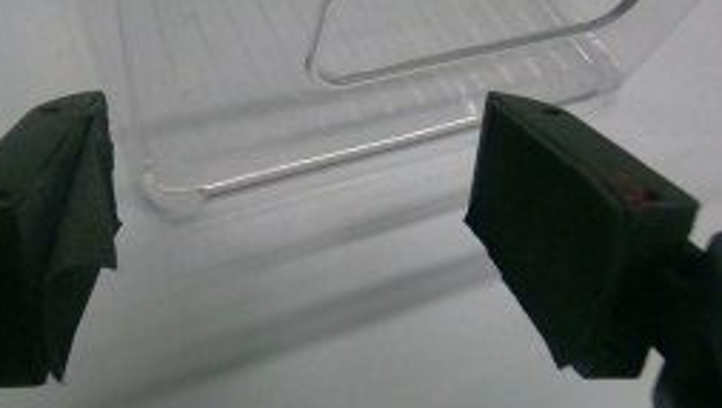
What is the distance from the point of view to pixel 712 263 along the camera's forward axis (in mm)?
81

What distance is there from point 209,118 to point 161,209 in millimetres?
37

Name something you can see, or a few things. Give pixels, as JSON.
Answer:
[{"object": "clear tray", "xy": [460, 21]}]

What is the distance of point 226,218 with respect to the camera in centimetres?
15.1

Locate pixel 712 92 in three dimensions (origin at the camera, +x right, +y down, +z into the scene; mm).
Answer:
(113, -37, 220)

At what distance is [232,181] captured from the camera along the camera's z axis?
0.512 feet

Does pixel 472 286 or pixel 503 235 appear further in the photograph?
pixel 472 286

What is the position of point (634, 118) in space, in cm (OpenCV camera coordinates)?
(8.3, -2.7, 20.4)

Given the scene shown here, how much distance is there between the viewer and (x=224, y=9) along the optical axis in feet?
0.316

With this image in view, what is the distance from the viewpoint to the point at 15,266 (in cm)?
7.0

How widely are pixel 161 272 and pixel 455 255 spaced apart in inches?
2.89

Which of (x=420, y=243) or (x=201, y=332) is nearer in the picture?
(x=201, y=332)

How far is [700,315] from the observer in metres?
0.080

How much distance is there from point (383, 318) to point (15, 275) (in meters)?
0.094

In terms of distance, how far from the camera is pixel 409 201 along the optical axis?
6.61 inches

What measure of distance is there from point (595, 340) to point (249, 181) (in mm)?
94

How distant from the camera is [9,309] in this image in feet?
0.235

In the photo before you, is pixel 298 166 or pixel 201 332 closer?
pixel 201 332
